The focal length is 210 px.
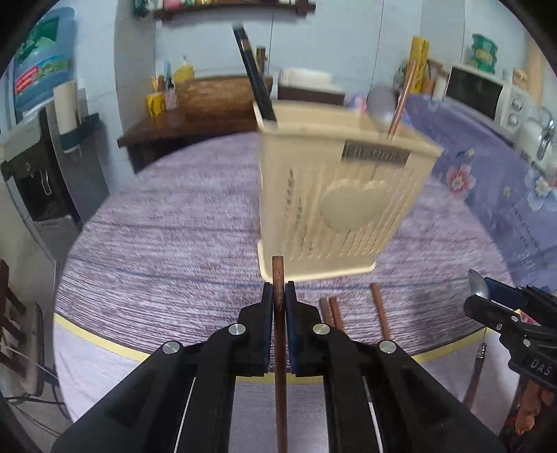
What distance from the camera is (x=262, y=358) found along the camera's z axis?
0.215ft

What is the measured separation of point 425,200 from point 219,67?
105.3cm

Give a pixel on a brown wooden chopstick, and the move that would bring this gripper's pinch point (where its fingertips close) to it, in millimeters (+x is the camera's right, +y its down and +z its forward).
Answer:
(279, 348), offset (1, 30, -22)

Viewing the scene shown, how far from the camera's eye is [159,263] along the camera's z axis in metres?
0.216

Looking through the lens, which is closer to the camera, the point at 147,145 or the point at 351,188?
the point at 351,188

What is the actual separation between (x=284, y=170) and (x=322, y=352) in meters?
0.098

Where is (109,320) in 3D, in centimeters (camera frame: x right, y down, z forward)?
(-17.7, 9.0, 15.7)

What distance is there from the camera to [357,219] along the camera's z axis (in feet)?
0.533

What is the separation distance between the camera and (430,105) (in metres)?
0.656

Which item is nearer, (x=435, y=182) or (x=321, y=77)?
(x=435, y=182)

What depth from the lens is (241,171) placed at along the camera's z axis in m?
0.365

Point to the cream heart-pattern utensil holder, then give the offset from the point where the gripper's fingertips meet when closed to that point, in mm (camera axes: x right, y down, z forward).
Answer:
(345, 209), offset (49, -53, 21)

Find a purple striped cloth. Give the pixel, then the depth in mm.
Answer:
(174, 244), 238 mm

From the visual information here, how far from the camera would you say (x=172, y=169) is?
365mm

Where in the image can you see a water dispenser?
(38, 157)

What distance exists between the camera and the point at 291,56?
80.2 cm

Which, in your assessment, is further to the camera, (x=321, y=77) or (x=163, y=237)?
(x=321, y=77)

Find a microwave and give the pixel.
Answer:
(480, 94)

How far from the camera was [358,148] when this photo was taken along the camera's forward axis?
0.115m

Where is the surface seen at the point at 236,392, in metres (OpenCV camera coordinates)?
(-0.034, 0.127, 0.135)

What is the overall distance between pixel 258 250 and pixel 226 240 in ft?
0.137

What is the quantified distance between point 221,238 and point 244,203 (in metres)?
0.073
